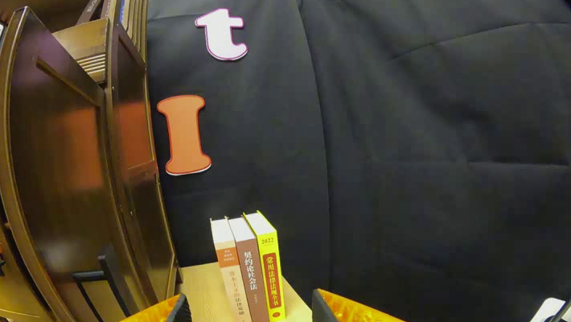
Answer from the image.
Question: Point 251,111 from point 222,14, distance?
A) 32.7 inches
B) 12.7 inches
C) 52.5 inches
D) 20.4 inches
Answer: D

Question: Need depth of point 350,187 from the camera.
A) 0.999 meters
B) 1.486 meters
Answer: A

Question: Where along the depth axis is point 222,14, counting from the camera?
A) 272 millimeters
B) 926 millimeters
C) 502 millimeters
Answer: B

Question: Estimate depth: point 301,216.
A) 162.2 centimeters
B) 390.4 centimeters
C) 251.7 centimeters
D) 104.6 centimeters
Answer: D

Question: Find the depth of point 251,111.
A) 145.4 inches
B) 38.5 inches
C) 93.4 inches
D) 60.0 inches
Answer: B

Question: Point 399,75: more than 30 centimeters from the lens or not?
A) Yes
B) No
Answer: A

